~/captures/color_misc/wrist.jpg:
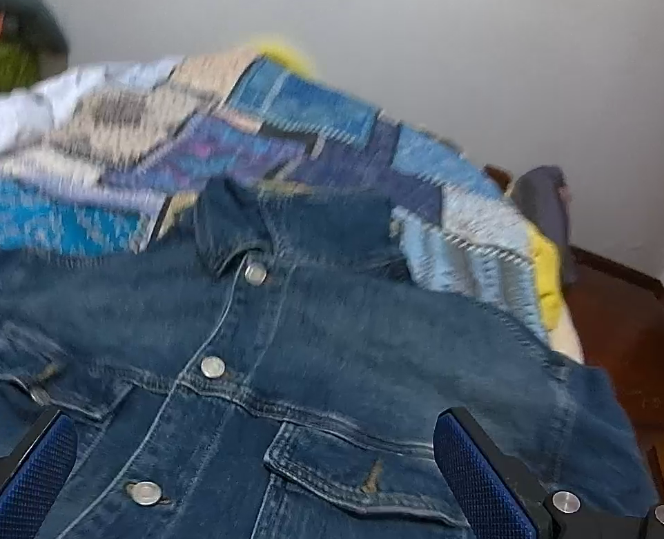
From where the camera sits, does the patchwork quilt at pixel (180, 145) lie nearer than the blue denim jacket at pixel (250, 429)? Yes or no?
No.
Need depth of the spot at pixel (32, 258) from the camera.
36.0 cm.
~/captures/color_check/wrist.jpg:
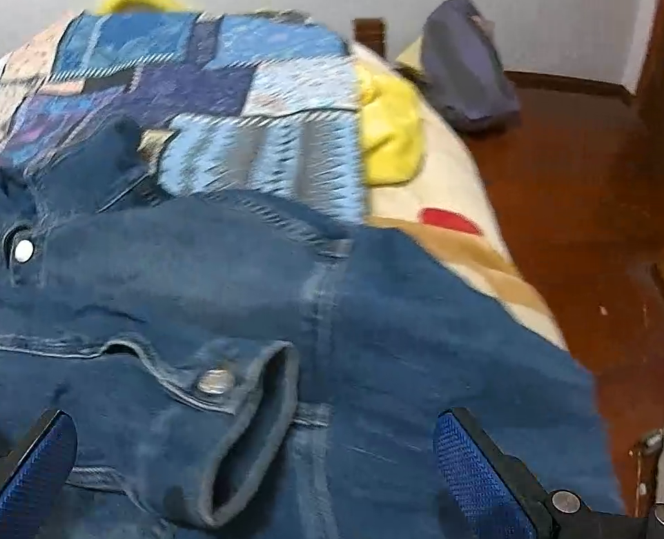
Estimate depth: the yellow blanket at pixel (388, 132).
41.7 cm.
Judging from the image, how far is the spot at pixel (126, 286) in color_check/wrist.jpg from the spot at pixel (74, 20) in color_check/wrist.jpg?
69.3 cm.
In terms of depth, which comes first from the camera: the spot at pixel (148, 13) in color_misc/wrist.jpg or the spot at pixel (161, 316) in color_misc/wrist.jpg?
The spot at pixel (161, 316) in color_misc/wrist.jpg.
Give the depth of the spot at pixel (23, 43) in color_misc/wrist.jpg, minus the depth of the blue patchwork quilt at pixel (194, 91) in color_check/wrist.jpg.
72.7 cm.
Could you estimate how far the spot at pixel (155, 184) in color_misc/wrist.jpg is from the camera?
47.6 cm.
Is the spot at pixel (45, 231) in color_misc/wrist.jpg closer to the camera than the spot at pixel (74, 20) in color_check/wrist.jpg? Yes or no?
Yes.
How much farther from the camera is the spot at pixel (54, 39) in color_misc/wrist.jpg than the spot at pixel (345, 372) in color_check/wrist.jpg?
103.8 cm.
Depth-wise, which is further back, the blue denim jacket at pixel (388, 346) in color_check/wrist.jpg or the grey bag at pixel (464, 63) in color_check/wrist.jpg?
The grey bag.
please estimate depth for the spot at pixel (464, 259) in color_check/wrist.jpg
32.4 cm.
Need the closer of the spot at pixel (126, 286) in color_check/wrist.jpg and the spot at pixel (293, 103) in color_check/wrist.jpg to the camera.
The spot at pixel (126, 286) in color_check/wrist.jpg.
